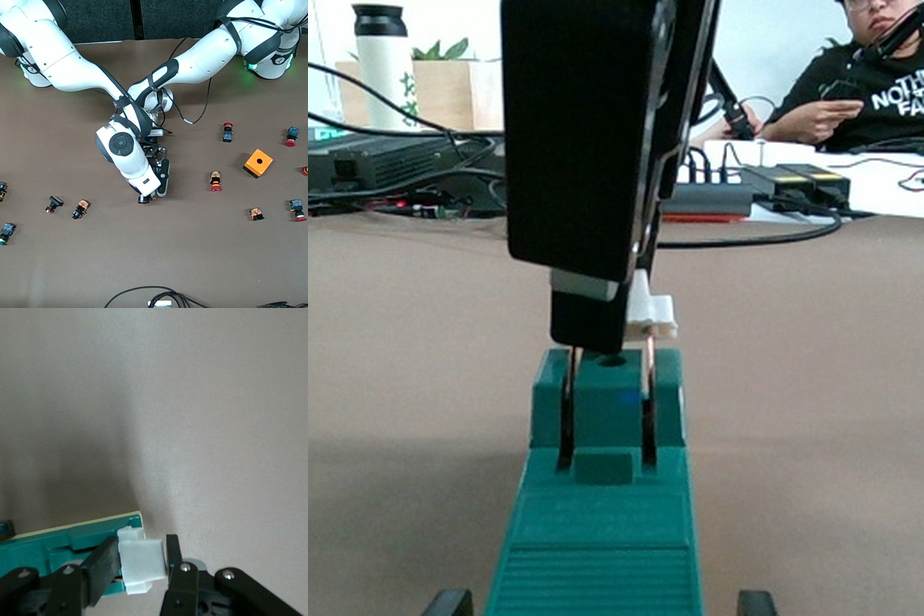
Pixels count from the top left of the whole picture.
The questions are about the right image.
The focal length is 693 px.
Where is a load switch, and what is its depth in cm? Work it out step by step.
Position in the image: (595, 572)
Endpoints: (501, 551), (698, 551)
Span in pixels = 698 - 501 = 197 px
Physical span: about 4.2 cm
Depth = focal length * physical span / span in pixels = 693 * 4.2 / 197 = 14.8 cm
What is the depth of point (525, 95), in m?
0.136
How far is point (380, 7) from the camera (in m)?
0.931
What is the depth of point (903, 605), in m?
0.176
